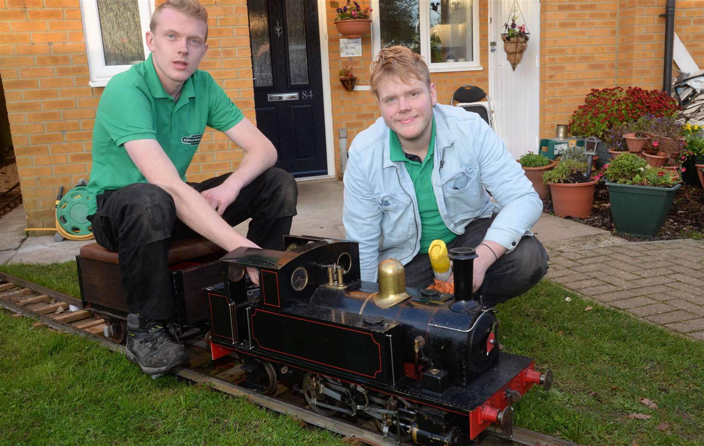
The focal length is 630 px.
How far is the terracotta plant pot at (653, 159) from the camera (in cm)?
648.0
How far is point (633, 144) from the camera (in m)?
6.72
